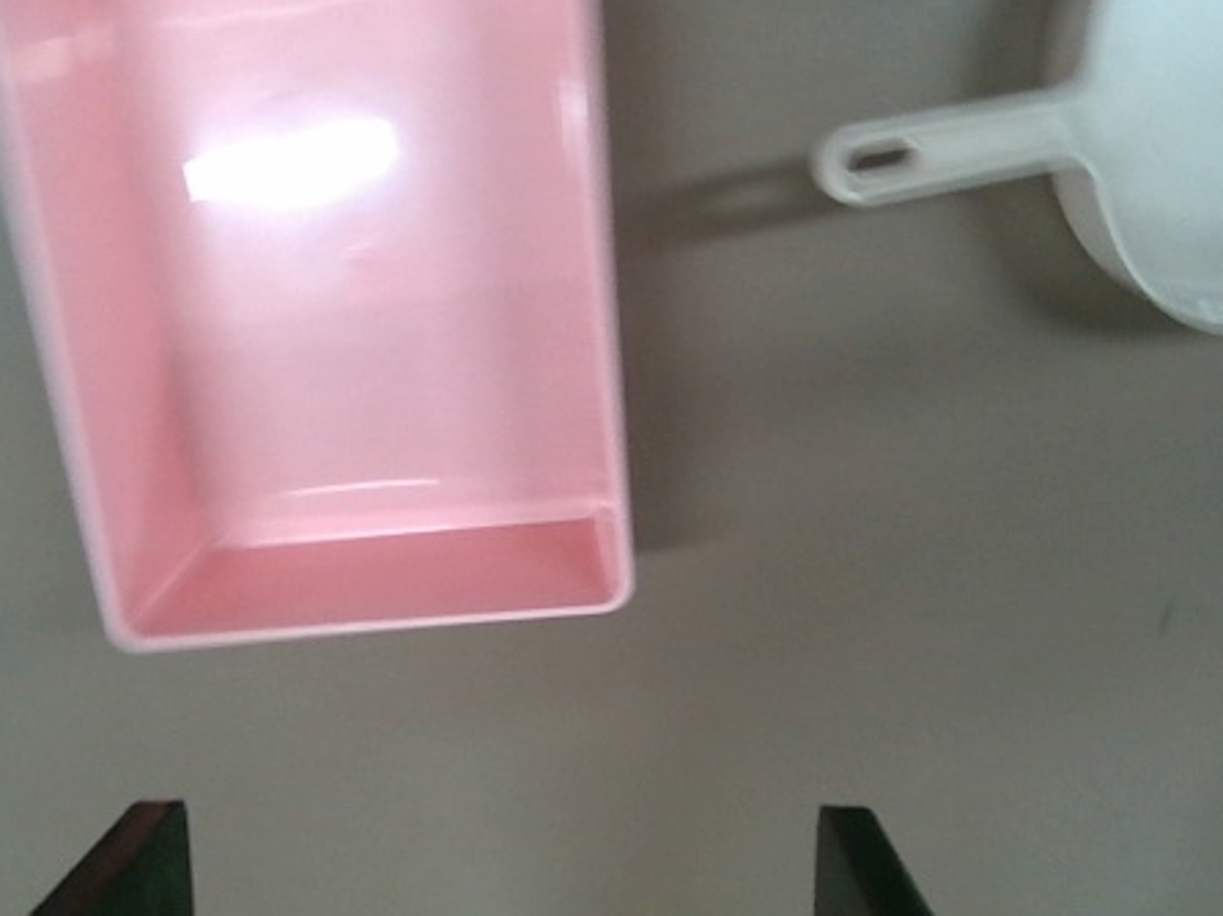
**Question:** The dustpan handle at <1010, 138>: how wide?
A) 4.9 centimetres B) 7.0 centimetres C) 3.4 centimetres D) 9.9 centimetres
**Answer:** C

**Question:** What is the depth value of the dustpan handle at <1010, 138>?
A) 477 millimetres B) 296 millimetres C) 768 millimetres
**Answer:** A

